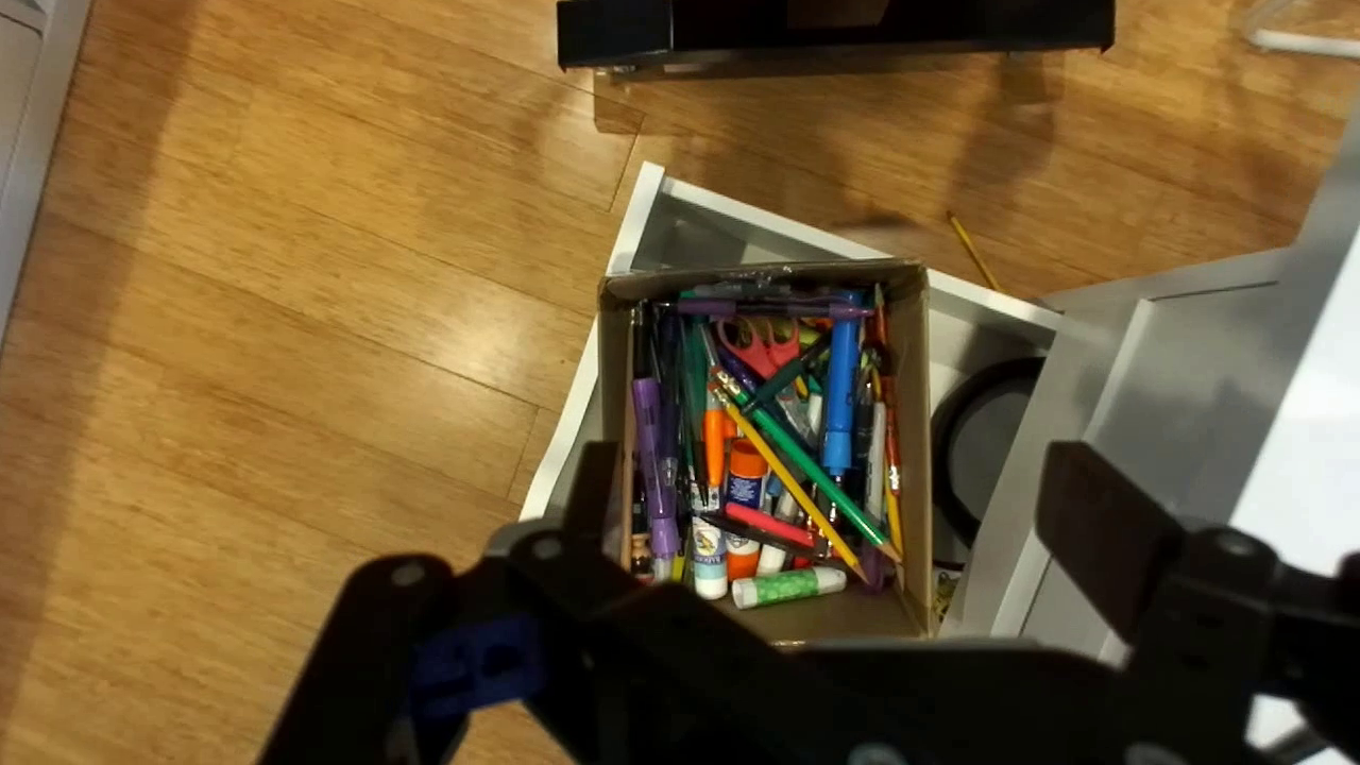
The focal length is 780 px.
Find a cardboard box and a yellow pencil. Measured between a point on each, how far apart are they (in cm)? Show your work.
Cardboard box: at (852, 614), depth ≈ 50.8 cm
Yellow pencil: at (734, 412), depth ≈ 50.9 cm
Offset in the image plane ≈ 15.2 cm
Depth offset = 50.9 - 50.8 = 0.1 cm
Total distance = √(offset in the image plane² + depth offset²) = √(15.2² + 0.1²) = 15.2 cm
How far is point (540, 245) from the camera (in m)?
1.032
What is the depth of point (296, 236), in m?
1.064
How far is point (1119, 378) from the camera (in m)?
0.429
